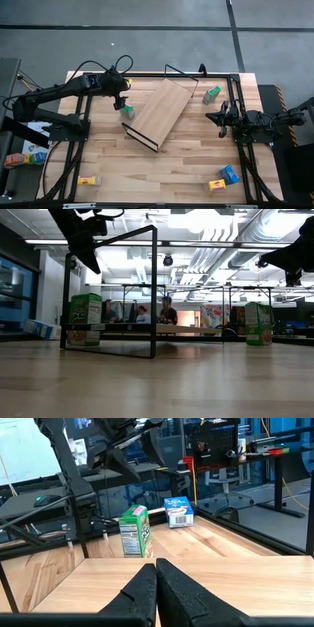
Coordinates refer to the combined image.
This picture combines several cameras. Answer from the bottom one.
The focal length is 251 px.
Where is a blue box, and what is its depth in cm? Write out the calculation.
Location: (178, 512)
Edge pixels: (167, 513), (193, 510)
Span in the image = √((193 - 167)² + (513 - 510)²) = 26 px
Physical span ≈ 7.4 cm
Distance = focal length × physical span / span in the image = 251 × 7.4 / 26 = 71.4 cm
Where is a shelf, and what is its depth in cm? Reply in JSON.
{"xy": [205, 578], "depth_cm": 37.8}
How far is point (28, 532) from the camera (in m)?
0.733
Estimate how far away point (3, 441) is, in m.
3.073
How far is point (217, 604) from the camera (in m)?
0.066
